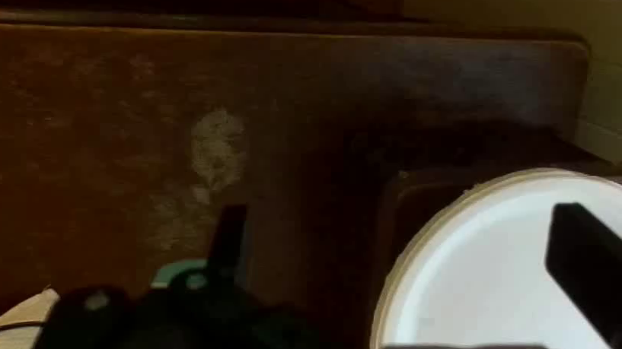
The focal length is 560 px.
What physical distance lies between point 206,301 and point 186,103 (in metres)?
0.391

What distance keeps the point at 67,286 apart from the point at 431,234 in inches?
13.45

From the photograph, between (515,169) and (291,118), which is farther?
(291,118)

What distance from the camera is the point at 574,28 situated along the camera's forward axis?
0.768 m

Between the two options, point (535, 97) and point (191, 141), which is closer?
point (191, 141)

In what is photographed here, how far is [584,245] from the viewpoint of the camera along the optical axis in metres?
0.143

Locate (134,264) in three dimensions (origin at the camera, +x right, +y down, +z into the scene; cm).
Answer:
(-16.7, 8.4, 52.5)

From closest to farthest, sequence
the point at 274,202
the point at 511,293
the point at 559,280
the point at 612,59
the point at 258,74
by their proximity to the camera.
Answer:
the point at 559,280 < the point at 511,293 < the point at 258,74 < the point at 274,202 < the point at 612,59

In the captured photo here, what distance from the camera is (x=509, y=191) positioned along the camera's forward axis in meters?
0.396

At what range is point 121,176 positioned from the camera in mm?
492

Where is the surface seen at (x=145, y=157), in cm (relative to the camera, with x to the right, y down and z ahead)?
(-14.7, -1.6, 49.1)

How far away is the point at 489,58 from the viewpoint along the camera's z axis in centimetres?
51.9

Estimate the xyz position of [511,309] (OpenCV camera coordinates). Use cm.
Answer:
(15.2, 10.2, 43.1)

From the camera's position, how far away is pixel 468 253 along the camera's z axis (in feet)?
1.345

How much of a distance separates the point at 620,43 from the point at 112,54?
59.3 centimetres

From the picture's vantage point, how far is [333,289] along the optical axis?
0.583m

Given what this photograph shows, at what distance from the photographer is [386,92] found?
0.513m

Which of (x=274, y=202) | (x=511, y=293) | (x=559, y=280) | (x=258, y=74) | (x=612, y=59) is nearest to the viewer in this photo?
(x=559, y=280)

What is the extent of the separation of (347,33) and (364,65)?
0.108ft

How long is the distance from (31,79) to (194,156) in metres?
0.146

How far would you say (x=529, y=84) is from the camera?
538 millimetres

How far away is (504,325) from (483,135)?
188 mm

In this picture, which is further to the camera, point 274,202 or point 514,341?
point 274,202
